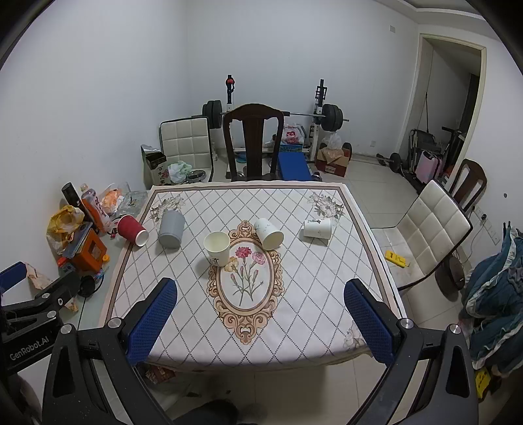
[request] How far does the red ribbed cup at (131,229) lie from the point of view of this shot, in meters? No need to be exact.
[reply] around 0.58 meters
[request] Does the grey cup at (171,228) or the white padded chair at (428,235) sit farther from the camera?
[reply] the white padded chair
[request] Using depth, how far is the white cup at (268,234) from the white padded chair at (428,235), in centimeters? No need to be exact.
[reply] around 95 centimeters
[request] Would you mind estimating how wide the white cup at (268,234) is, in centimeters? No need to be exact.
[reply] around 6 centimeters
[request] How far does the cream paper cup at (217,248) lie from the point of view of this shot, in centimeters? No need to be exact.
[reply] around 53 centimeters
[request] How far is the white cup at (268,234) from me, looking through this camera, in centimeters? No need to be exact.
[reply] around 58 centimeters
